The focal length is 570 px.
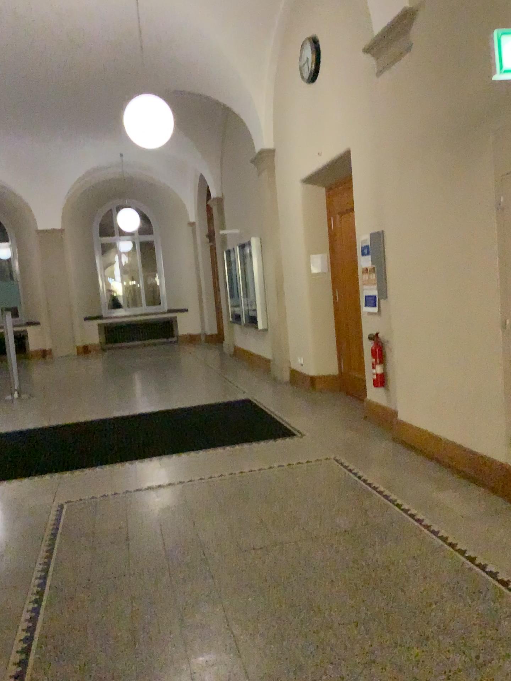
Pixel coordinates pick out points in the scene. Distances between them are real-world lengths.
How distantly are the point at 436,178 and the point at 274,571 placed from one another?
108 inches

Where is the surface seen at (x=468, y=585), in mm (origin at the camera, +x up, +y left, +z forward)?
(-1139, -967, 2559)

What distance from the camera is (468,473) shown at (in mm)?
3807

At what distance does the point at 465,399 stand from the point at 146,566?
2.31 m

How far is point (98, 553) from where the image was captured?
315 cm

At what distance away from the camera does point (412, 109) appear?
410cm

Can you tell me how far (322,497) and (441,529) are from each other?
839 mm

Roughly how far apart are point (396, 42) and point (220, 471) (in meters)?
3.49

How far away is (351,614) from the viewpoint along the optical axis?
2398 mm

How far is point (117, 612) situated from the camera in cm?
256

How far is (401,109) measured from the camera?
4.24m

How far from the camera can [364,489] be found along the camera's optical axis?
3793mm

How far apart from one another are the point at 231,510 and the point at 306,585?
104cm

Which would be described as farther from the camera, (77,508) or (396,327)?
(396,327)

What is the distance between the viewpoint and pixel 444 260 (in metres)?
3.91

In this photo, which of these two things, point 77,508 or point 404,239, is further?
point 404,239

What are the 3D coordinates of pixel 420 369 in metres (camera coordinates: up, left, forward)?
(-0.29, -1.29, 4.41)

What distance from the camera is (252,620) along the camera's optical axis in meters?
2.42

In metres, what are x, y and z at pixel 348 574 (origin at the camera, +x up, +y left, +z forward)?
(-1.16, -0.45, 2.71)

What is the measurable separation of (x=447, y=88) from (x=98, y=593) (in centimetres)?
359
